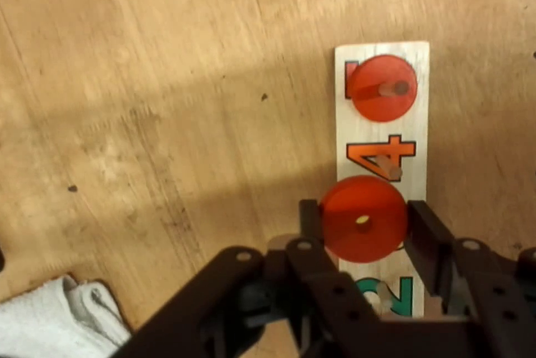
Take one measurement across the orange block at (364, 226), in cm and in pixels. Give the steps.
Real size ≈ 3.6 cm
Endpoints: (360, 175), (368, 262)
Size in the image = √((368 − 360)² + (262 − 175)²) = 87 px
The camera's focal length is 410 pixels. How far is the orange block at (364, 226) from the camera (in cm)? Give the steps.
Distance from the camera = focal length × real size / size in the image = 410 × 3.6 / 87 = 17.0 cm
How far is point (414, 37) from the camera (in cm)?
23.9
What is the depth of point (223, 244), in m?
0.274
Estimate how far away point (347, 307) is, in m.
0.091
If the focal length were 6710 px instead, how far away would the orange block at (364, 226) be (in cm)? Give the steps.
Distance from the camera = focal length × real size / size in the image = 6710 × 3.6 / 87 = 277.7 cm
